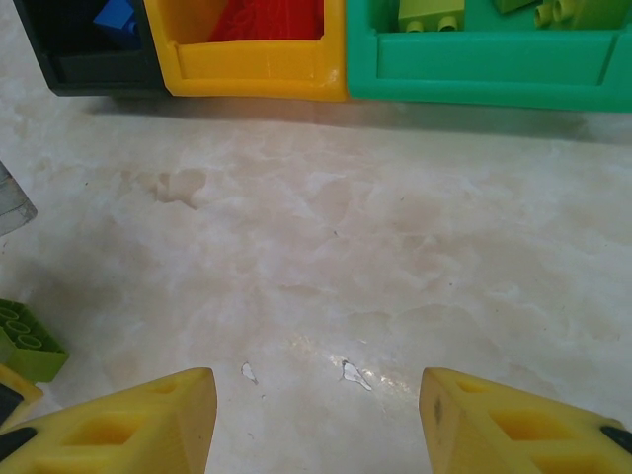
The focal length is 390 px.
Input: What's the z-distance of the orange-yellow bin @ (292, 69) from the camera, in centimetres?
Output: 19.9 centimeters
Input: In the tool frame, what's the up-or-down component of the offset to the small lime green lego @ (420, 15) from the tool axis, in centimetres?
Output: up by 9.0 centimeters
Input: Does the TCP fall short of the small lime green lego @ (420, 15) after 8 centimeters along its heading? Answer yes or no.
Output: yes
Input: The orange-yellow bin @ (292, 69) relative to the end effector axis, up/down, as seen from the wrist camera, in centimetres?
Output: up by 6.5 centimeters
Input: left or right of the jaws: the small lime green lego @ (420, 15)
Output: right
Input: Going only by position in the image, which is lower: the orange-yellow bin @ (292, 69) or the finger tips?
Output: the finger tips
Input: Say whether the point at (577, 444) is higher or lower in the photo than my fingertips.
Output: lower
